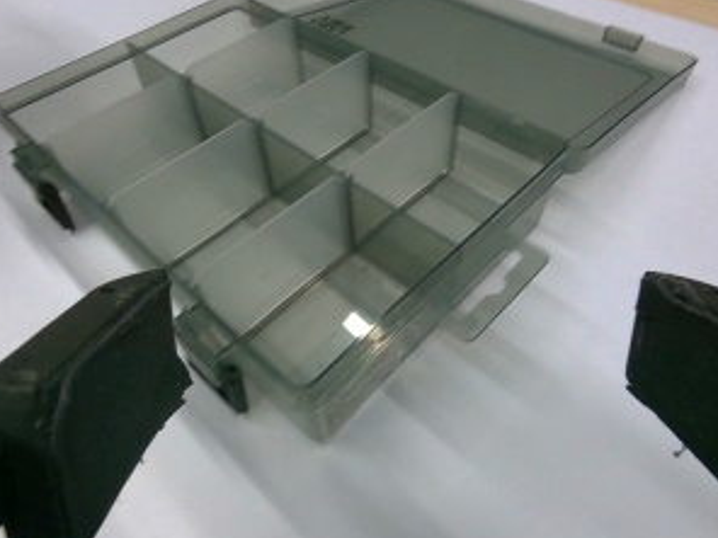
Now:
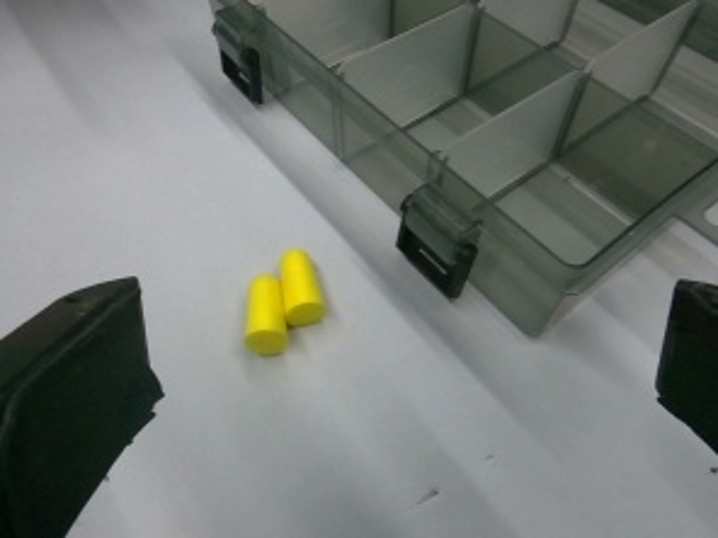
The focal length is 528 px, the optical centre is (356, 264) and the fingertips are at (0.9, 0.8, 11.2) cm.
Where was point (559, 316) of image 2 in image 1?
[337, 420]
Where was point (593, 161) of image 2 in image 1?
[393, 247]
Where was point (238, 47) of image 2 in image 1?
[34, 182]
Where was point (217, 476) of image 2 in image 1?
out of view
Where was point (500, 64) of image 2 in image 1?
[296, 167]
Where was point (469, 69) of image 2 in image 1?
[269, 173]
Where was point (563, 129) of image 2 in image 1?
[348, 224]
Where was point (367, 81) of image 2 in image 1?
[146, 207]
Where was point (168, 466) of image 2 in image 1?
out of view
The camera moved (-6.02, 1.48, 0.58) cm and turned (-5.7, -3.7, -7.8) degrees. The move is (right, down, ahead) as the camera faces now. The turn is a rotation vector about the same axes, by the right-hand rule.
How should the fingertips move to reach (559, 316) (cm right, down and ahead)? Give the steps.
Same point in image 1: (337, 420)
Lens distortion: small
With the camera's turn undone = (337, 420) rotated by (5.7, 3.7, 7.8) degrees = (354, 363)
Disparity in x = 354 - 559 = -205 px
Pixels from centre = 354 - 356 = -2 px
Depth = (focal length × move right - pixels from centre × move ahead) / disparity = (528 × (-6.02) - (-2) × 0.58) / (-205) = (-3178.56 - (-1.16)) / (-205) = -3177.4 / (-205) = 15.5 cm
Right of the camera = (x - centre x) × depth / focal length = (559 - 356) × 15.5 / 528 = 6.0 cm
Down from the camera = (y - centre y) × depth / focal length = (316 - 264) × 15.5 / 528 = 1.5 cm
From the fingertips = (right, down, depth) - fingertips = (6.0, 1.5, 15.5) - (0.9, 0.8, 11.2) = (5.1, 0.7, 4.3) cm
Between the fingers? no
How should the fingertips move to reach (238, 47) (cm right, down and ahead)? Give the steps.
Same point in image 1: (34, 182)
Lens distortion: small
With the camera's turn undone = (34, 182) rotated by (5.7, 3.7, 7.8) degrees = (89, 91)
Disparity in x = 89 - 238 = -149 px
Pixels from centre = 89 - 356 = -267 px
Depth = (focal length × move right - pixels from centre × move ahead) / disparity = (528 × (-6.02) - (-267) × 0.58) / (-149) = (-3178.56 - (-154.86)) / (-149) = -3023.7 / (-149) = 20.3 cm
Right of the camera = (x - centre x) × depth / focal length = (238 - 356) × 20.3 / 528 = -4.5 cm
Down from the camera = (y - centre y) × depth / focal length = (47 - 264) × 20.3 / 528 = -8.3 cm
From the fingertips = (right, down, depth) - fingertips = (-4.5, -8.3, 20.3) - (0.9, 0.8, 11.2) = (-5.4, -9.1, 9.1) cm
Between the fingers? no
